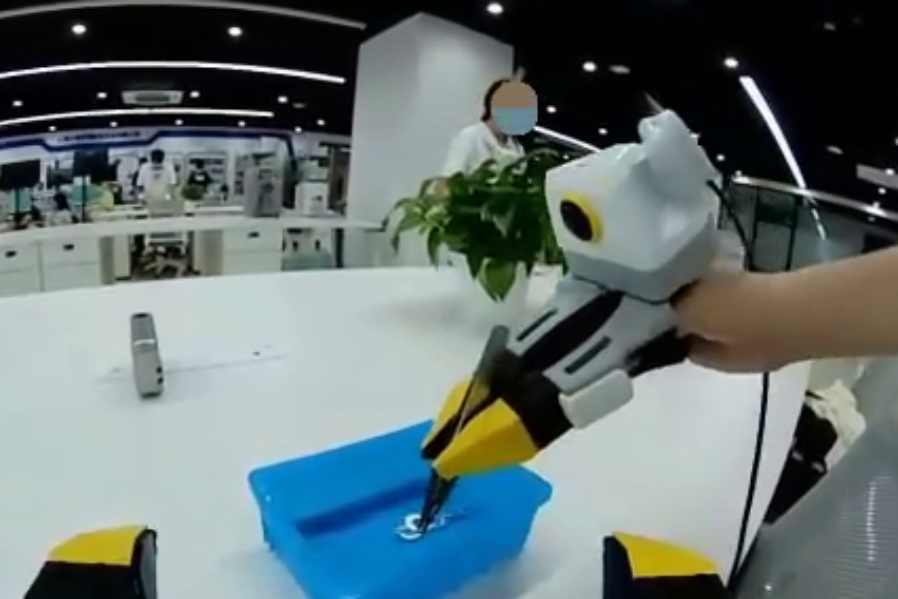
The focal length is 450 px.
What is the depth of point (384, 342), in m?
0.69
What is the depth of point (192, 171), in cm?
485.8
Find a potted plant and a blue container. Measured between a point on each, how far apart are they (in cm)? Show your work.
Potted plant: at (483, 216), depth: about 70.7 cm
Blue container: at (334, 507), depth: about 29.8 cm
Difference in the image plane: about 36.4 cm
Depth difference = 70.7 - 29.8 = 40.9 cm
Total distance = sqrt(difference in the image plane^2 + depth difference^2) = sqrt(36.4^2 + 40.9^2) = 54.8 cm
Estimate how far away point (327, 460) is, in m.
0.29
